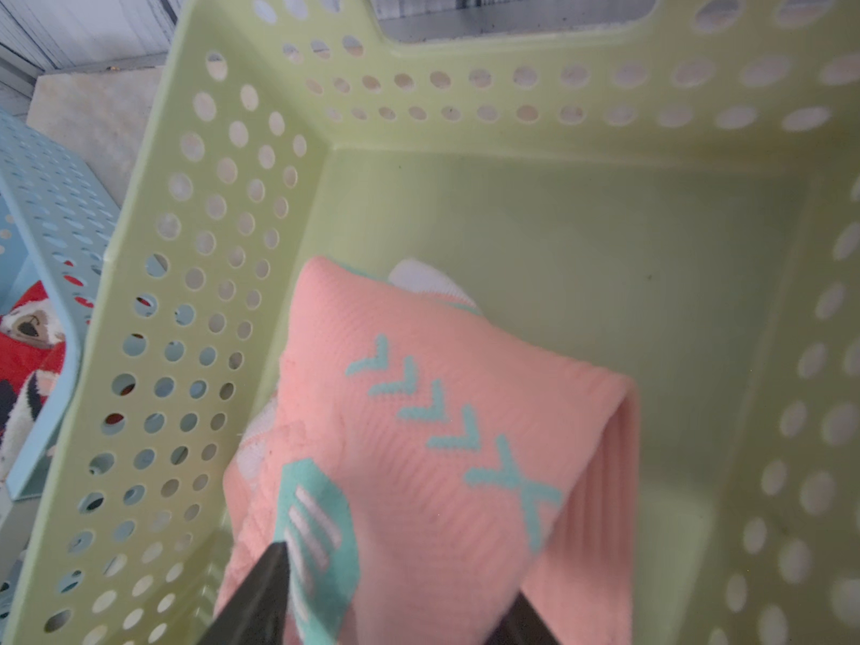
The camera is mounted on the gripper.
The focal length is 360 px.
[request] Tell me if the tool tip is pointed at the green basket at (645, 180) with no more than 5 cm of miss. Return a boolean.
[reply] false
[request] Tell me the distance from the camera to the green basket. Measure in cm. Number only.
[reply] 12.8
